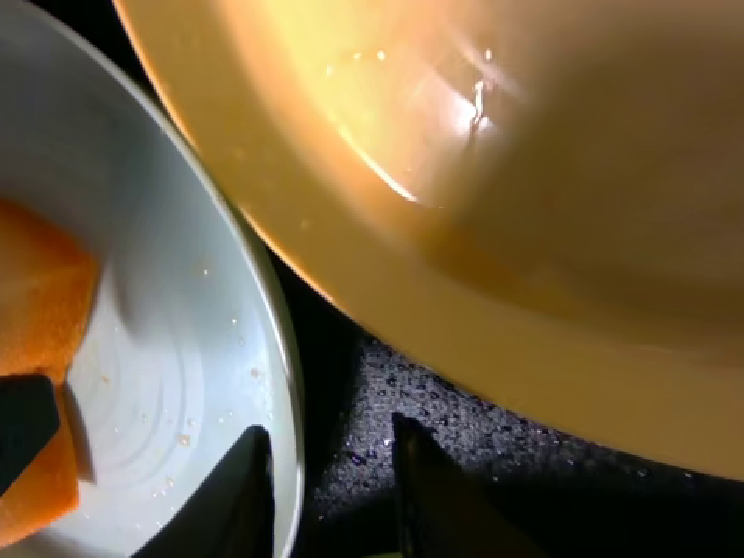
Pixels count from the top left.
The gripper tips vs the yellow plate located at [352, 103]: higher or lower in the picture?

Lower.

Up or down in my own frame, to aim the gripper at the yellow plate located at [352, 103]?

Up.

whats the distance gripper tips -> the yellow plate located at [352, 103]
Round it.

7 cm.

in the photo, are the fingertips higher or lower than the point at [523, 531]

Higher.

